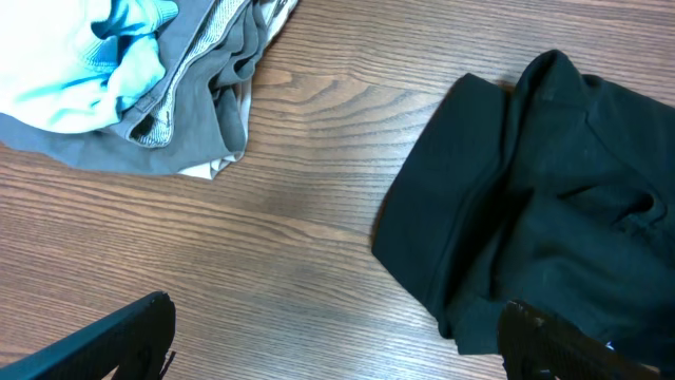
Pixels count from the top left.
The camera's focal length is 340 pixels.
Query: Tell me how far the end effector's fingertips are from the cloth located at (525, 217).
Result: Something like 6.8 inches.
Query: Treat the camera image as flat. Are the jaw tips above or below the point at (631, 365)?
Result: The jaw tips appear above the point at (631, 365) in the camera image.
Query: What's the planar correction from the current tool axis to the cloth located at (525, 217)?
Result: Move the gripper 4.7 inches to the right and 1.5 inches down.
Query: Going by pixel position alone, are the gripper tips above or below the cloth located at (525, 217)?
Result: In the 2D image, the gripper tips are below the cloth located at (525, 217).
